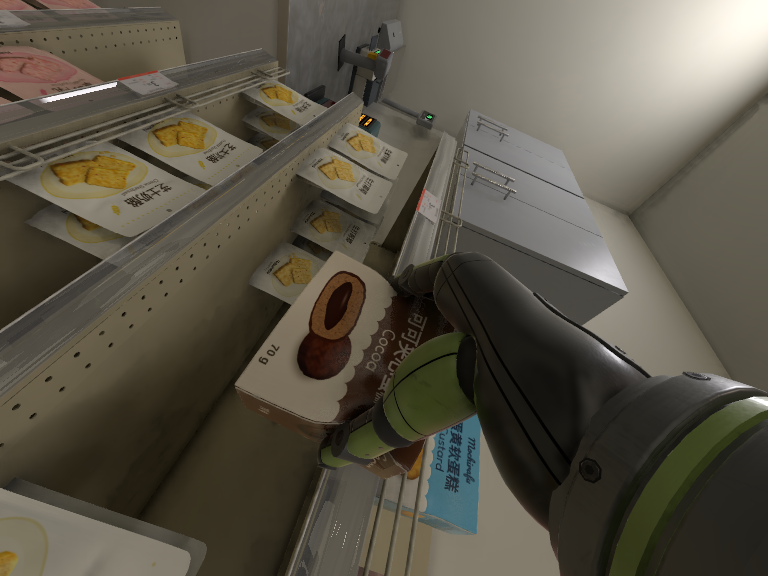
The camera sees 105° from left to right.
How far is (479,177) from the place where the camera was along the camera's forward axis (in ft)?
3.32

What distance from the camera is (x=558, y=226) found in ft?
3.41

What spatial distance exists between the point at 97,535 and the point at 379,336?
0.20 metres

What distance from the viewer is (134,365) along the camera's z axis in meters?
0.28

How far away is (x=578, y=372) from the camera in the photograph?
6.8 centimetres

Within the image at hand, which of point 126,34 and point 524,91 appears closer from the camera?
point 126,34

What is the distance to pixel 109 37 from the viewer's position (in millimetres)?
551

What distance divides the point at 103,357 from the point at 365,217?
1.659 ft

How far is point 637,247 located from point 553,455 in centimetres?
222.1

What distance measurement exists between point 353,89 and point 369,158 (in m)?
1.01

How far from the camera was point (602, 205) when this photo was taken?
2003 millimetres

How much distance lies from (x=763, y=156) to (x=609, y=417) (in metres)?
2.26

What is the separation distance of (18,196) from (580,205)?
61.36 inches

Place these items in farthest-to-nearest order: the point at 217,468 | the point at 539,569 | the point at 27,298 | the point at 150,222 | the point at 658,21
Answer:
the point at 658,21, the point at 539,569, the point at 217,468, the point at 27,298, the point at 150,222

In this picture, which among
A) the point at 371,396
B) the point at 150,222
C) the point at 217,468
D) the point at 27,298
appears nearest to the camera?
the point at 371,396

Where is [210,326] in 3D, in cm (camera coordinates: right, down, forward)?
(-23.6, 5.2, 39.9)

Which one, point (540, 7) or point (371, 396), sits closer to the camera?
point (371, 396)

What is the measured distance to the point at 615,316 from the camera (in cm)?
118.9

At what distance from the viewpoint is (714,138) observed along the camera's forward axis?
5.363ft

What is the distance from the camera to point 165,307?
291mm

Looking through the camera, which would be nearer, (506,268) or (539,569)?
(539,569)

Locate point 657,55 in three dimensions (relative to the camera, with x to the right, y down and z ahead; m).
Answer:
(1.376, -1.170, 1.474)

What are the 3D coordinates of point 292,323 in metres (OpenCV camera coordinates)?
(-0.051, 0.020, 0.165)
